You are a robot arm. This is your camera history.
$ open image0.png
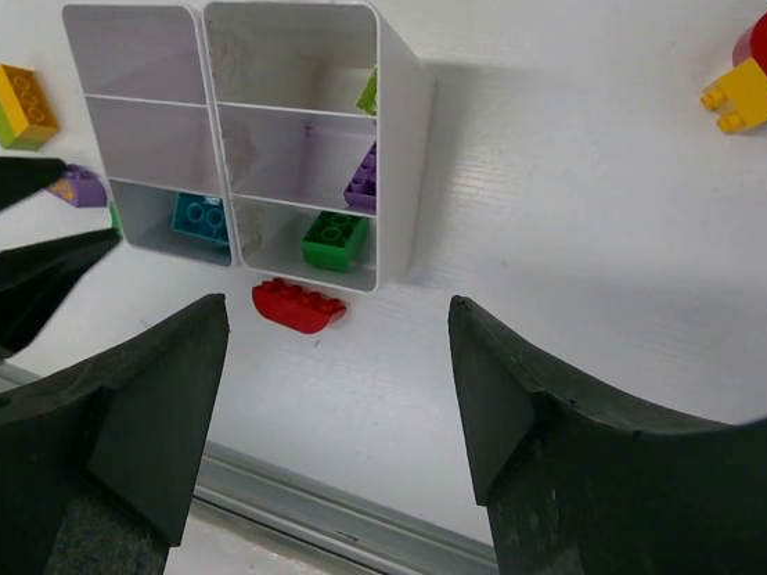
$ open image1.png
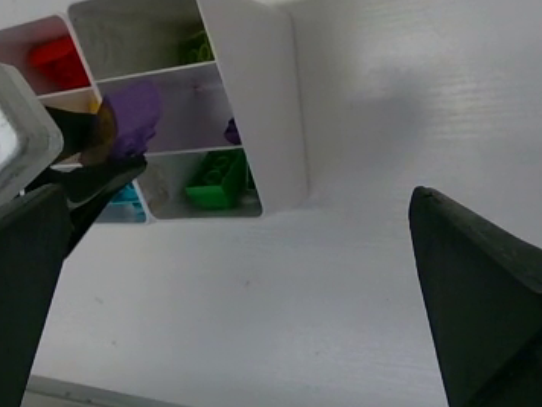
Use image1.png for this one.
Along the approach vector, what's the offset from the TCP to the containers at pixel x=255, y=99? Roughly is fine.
Approx. 17 centimetres
